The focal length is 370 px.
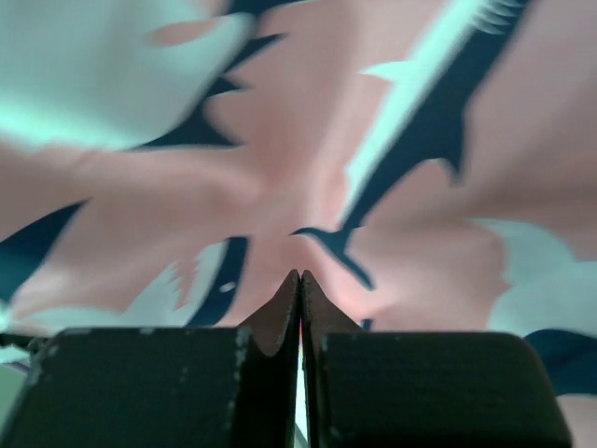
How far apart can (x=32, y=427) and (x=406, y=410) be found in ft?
0.103

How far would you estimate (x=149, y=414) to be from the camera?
31 millimetres

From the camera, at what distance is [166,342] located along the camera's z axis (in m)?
0.035

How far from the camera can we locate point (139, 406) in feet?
0.103

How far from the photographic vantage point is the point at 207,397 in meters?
0.032

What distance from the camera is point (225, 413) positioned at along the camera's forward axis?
31mm

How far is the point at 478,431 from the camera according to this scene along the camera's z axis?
30mm

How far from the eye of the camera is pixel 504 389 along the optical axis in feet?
0.103

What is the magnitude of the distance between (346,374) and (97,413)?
0.022 m

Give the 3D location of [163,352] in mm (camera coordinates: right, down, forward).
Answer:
(-12, 13, 35)

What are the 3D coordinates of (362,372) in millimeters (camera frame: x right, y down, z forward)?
(6, 14, 33)

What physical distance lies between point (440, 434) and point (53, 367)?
0.035 meters

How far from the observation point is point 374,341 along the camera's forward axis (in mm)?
34

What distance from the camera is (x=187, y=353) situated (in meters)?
0.035

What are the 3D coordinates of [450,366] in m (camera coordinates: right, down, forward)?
(0.015, 0.014, 0.033)

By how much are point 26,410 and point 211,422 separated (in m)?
0.016

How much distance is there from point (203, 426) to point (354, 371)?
14mm
